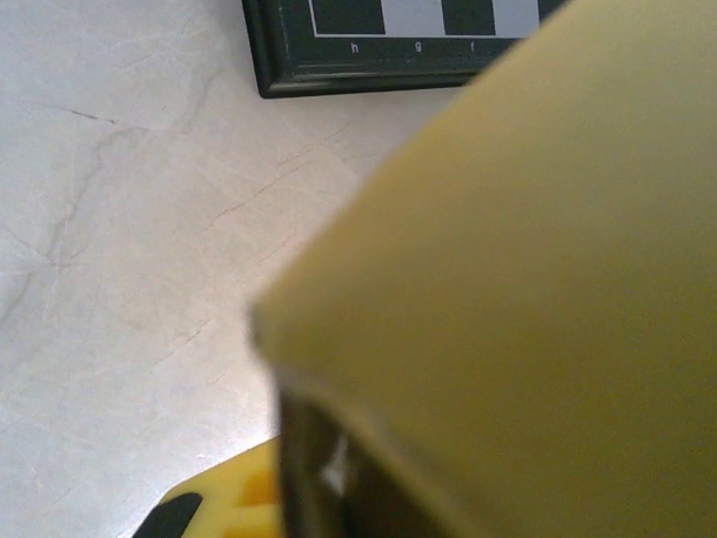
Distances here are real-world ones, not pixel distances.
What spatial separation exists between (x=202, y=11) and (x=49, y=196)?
116 mm

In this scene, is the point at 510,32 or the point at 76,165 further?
the point at 510,32

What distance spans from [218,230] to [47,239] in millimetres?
75

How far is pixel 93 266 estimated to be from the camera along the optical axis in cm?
21.0

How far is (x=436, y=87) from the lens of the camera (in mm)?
301

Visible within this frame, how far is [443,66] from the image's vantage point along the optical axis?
0.830ft

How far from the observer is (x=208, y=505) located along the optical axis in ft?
0.20

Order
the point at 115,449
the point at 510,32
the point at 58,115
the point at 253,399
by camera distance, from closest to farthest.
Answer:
the point at 58,115, the point at 115,449, the point at 253,399, the point at 510,32

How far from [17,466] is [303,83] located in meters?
0.23

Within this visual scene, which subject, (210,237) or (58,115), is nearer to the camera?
(58,115)

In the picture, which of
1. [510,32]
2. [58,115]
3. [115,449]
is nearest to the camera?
[58,115]

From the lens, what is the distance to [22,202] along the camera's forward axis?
0.20m

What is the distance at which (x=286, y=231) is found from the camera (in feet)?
0.84

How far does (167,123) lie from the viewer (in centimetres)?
22.2

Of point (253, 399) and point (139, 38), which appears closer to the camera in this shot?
point (139, 38)

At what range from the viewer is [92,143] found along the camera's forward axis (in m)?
0.21

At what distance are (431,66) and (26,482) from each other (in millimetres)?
283

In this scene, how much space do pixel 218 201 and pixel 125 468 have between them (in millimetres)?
140

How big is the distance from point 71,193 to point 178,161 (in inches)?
1.95

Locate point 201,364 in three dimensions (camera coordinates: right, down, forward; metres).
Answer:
(-0.082, 0.050, 0.238)

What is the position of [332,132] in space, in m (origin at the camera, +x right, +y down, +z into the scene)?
(-0.015, -0.079, 0.266)

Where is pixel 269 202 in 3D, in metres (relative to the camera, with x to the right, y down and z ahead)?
(-0.048, -0.036, 0.251)

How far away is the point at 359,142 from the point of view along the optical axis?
0.28 meters
